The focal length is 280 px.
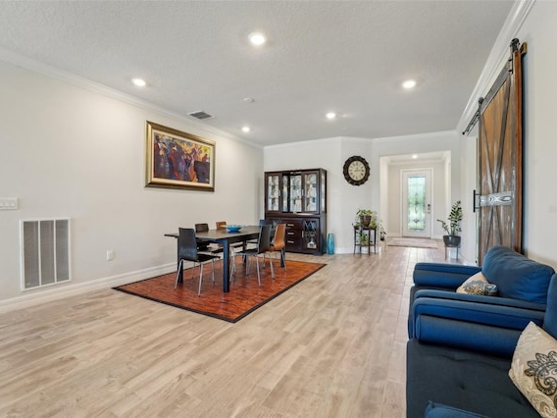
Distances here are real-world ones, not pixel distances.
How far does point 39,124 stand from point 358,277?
14.9ft

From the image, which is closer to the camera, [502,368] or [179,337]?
[502,368]

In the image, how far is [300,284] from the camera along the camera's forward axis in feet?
12.7

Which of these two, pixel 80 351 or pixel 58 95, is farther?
pixel 58 95

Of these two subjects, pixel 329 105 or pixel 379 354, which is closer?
pixel 379 354

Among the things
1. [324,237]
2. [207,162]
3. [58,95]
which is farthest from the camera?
[324,237]

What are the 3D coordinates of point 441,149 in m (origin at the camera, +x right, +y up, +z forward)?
(3.43, 1.25, 5.93)

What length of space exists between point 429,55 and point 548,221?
1986 millimetres

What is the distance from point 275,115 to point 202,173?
172 cm

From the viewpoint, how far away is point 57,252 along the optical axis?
3172 mm

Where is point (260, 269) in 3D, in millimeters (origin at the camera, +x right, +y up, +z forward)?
(-316, -1029, 4704)

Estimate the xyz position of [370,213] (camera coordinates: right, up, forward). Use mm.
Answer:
(2066, -100, 6318)

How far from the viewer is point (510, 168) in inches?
94.4

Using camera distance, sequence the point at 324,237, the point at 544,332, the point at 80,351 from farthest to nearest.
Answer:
the point at 324,237 → the point at 80,351 → the point at 544,332

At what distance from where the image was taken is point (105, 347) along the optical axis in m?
2.11

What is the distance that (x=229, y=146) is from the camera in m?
6.02

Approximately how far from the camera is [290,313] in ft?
9.25

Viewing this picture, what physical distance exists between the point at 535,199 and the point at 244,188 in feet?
17.1

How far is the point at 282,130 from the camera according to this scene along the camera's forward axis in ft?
19.0

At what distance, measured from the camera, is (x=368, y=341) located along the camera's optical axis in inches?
89.6

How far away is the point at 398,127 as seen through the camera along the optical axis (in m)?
5.52

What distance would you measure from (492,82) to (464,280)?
7.58ft

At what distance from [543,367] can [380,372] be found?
1038mm
